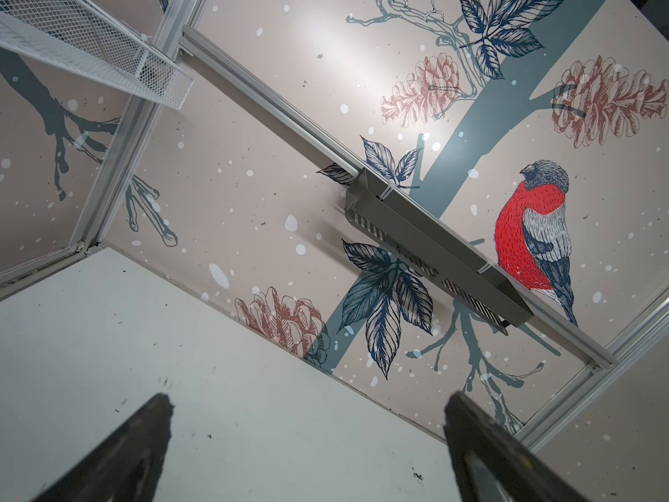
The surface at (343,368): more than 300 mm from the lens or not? Yes
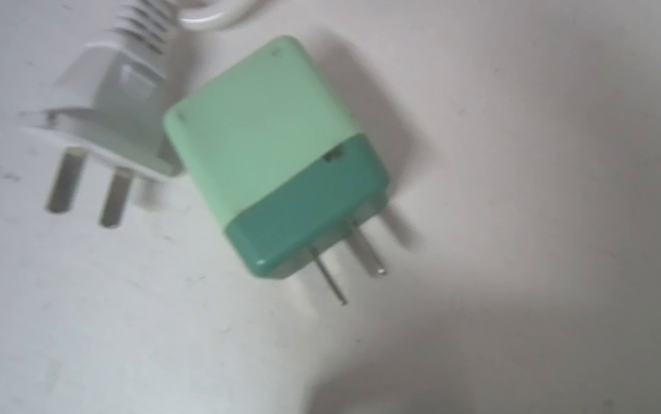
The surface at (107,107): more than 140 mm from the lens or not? No
